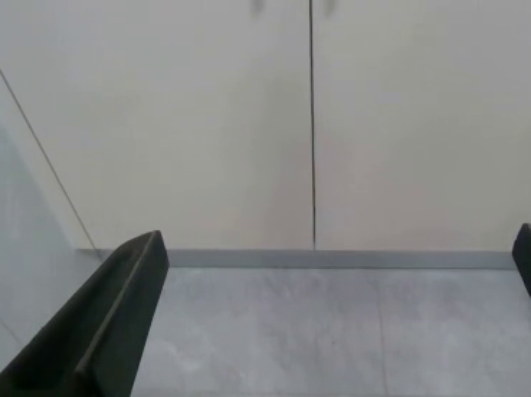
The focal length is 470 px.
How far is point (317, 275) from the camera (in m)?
1.009
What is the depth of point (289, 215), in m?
0.835
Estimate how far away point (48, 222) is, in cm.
81.6
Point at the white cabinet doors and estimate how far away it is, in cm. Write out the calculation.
Position in the image: (209, 117)
Edges: (23, 124), (310, 124)
Apparent size = 310 - 23 = 287 px
Actual size ≈ 43.0 cm
Depth = focal length × actual size / apparent size = 470 × 43.0 / 287 = 70.4 cm
